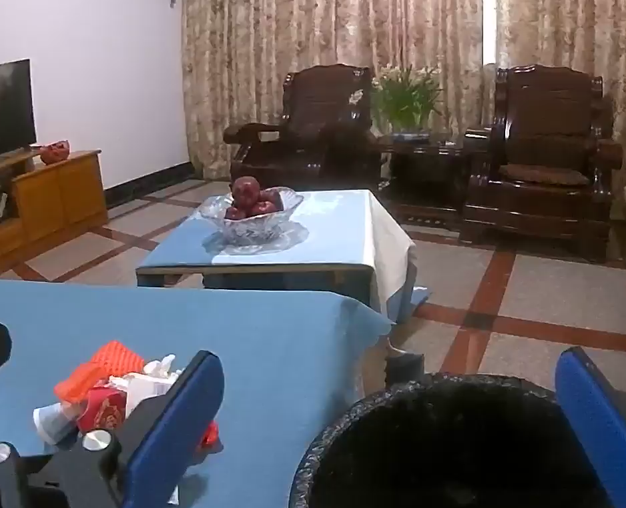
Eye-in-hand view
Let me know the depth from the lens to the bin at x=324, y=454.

~38 cm

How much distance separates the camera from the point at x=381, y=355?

~90 cm

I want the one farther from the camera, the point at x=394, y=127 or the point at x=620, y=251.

the point at x=394, y=127

